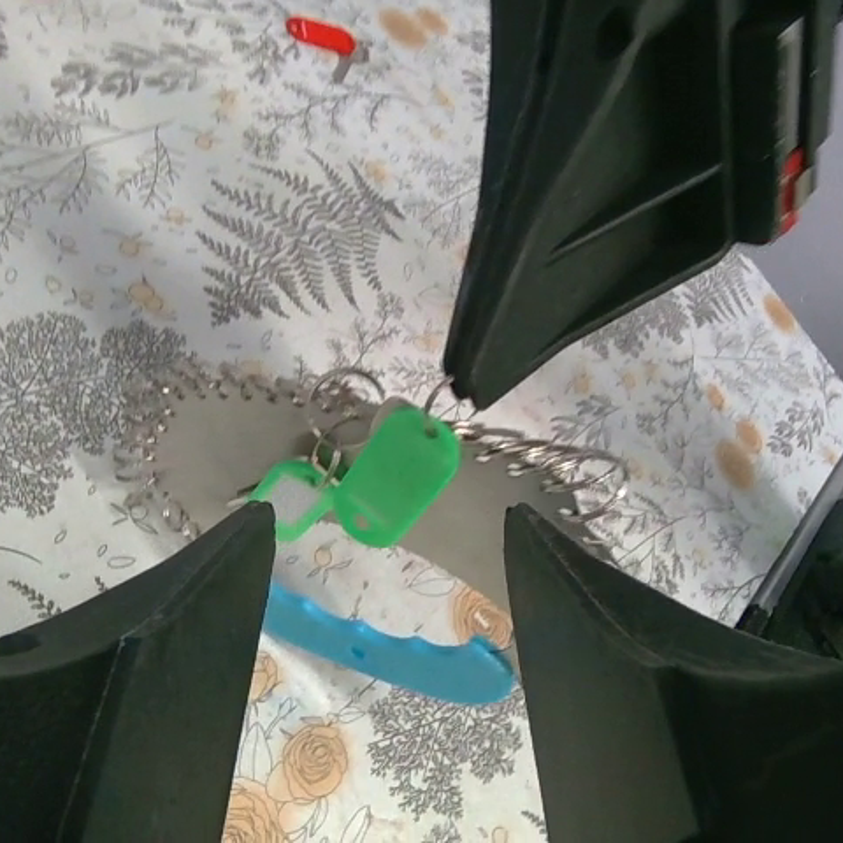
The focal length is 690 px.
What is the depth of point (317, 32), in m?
0.452
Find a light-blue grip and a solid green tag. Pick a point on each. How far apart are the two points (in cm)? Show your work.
Light-blue grip: at (471, 675), depth ≈ 21.7 cm
Solid green tag: at (408, 464), depth ≈ 16.3 cm
Offset across the image ≈ 7.3 cm
Depth offset = 21.7 - 16.3 = 5.4 cm
Straight-line distance = sqrt(offset across the image^2 + depth offset^2) = sqrt(7.3^2 + 5.4^2) = 9.1 cm
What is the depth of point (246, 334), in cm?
33.1
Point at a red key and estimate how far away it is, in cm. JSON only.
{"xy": [325, 36], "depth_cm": 45.6}
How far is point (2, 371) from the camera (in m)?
0.267
